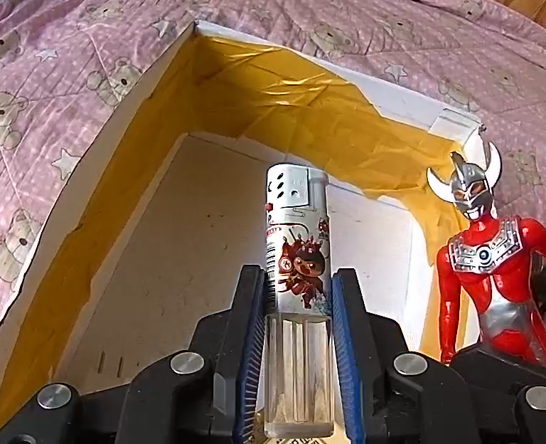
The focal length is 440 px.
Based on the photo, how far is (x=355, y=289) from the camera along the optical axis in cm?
11.2

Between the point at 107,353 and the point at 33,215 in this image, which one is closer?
the point at 107,353

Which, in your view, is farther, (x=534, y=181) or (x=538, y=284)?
(x=534, y=181)

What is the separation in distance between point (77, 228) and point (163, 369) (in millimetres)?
170

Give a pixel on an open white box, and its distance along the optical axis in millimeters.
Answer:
(127, 140), 256 millimeters

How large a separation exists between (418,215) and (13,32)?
1.541ft

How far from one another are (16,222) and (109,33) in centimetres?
22.0

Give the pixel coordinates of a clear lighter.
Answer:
(297, 247)

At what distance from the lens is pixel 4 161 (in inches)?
12.72

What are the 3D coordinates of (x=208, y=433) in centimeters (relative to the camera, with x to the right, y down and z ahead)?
(-1.2, 3.9, 7.4)

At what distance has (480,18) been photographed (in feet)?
1.93

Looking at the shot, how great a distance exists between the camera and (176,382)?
80 mm

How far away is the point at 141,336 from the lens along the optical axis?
0.28 meters

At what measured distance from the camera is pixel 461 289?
0.12 m

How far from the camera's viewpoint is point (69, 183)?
198 millimetres

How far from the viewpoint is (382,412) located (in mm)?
75

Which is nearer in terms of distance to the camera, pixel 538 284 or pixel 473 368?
pixel 473 368

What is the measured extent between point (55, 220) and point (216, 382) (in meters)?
0.15

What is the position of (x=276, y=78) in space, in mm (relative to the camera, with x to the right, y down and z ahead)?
(2, -104, 306)
